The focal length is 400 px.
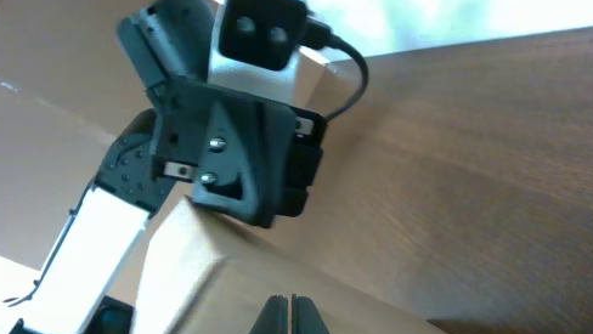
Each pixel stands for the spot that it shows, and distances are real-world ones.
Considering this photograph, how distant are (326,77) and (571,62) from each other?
0.67 metres

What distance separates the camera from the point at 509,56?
0.41m

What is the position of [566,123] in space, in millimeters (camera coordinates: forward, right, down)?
(309, 212, -34)

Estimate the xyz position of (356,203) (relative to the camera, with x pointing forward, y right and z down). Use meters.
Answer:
(0.549, 0.083, 0.051)

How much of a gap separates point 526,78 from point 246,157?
0.31 m

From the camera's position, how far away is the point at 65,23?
34.85 inches

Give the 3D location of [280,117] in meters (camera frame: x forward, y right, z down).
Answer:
(0.209, -0.009, -0.026)

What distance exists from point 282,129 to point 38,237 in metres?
0.98

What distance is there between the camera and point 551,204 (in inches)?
11.38

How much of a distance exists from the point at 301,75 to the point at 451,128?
64.7 centimetres

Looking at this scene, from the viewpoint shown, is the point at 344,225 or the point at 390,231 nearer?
the point at 390,231

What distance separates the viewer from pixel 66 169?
0.93m

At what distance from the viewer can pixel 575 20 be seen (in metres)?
0.35

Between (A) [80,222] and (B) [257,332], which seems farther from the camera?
(A) [80,222]

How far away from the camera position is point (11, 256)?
3.054 feet

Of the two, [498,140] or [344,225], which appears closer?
[498,140]

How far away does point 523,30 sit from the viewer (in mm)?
408

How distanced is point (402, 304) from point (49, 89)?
905mm

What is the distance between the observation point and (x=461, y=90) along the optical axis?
1.482 feet

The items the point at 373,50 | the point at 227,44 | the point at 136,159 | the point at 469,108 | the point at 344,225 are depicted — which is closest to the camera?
the point at 227,44

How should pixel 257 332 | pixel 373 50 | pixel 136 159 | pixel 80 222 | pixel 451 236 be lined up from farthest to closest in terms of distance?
1. pixel 373 50
2. pixel 451 236
3. pixel 80 222
4. pixel 136 159
5. pixel 257 332

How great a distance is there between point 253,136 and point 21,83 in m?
0.93

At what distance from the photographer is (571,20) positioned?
351 millimetres
